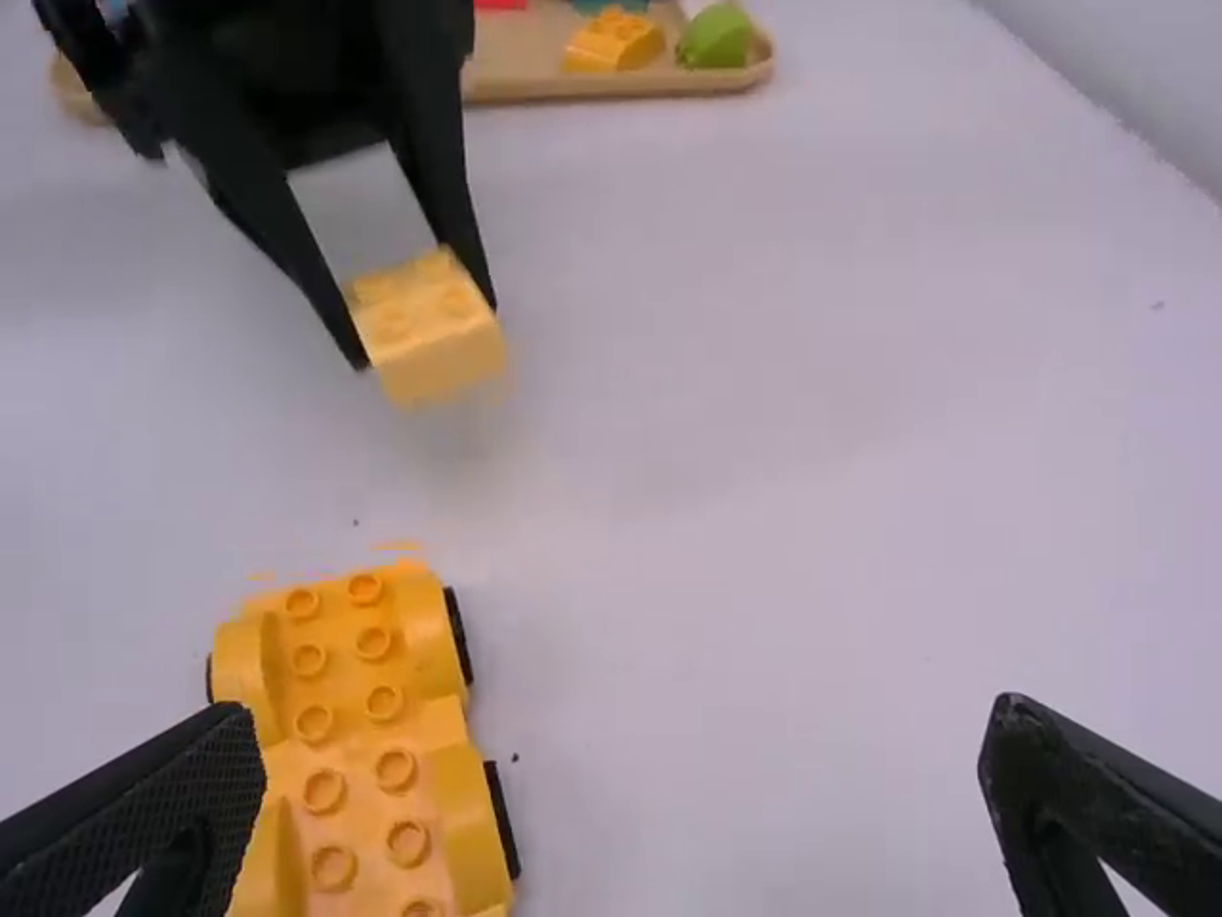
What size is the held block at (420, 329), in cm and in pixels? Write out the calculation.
Physical span ≈ 3.2 cm
Edges: (368, 351), (486, 303)
Span in pixels = √((486 − 368)² + (351 − 303)²) = 127 px
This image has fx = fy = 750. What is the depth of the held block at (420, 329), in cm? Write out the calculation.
Depth = focal length × physical span / span in pixels = 750 × 3.2 / 127 = 18.9 cm
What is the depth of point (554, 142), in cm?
38.3
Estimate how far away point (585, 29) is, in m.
0.421
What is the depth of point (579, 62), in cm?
41.0
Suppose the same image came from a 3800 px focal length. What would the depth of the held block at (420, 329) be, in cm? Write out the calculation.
Depth = focal length × physical span / span in pixels = 3800 × 3.2 / 127 = 95.7 cm
